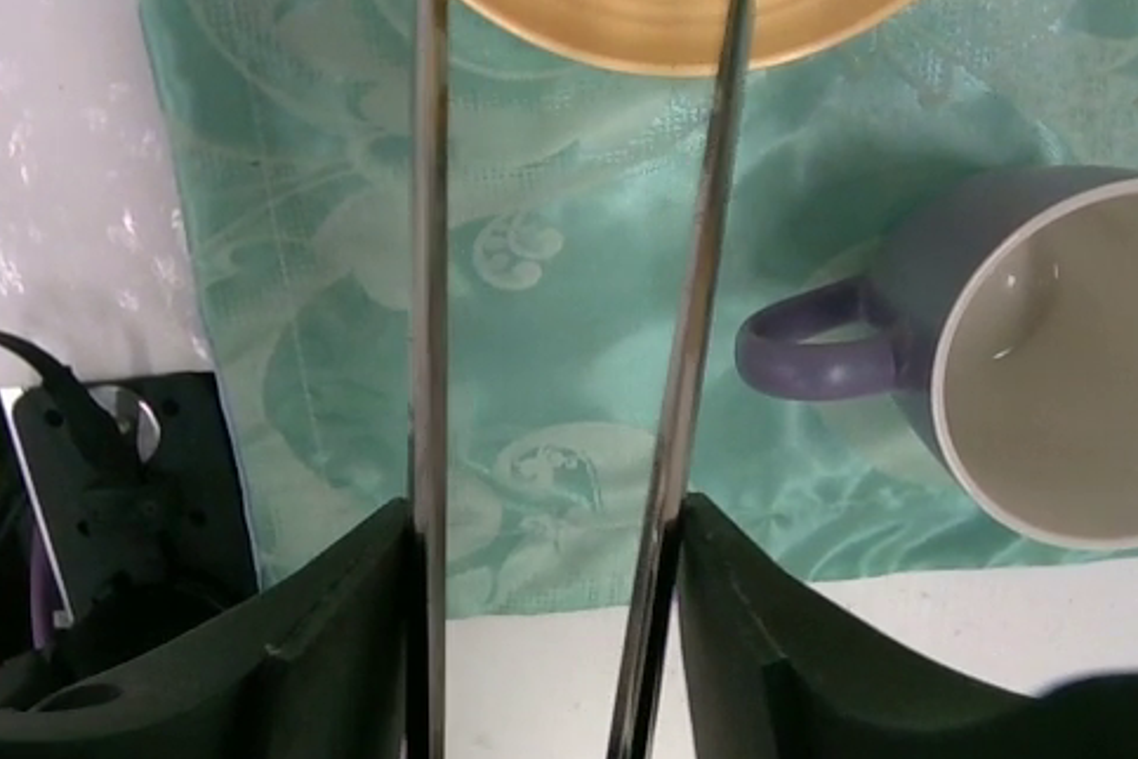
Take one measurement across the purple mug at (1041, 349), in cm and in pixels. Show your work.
Actual size ≈ 7.0 cm
Edge pixels: (966, 488), (1137, 176)
Size in pixels = √((1137 − 966)² + (488 − 176)²) = 356 px
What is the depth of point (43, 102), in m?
0.277
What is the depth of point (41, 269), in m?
0.294
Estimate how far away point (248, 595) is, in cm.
32.1
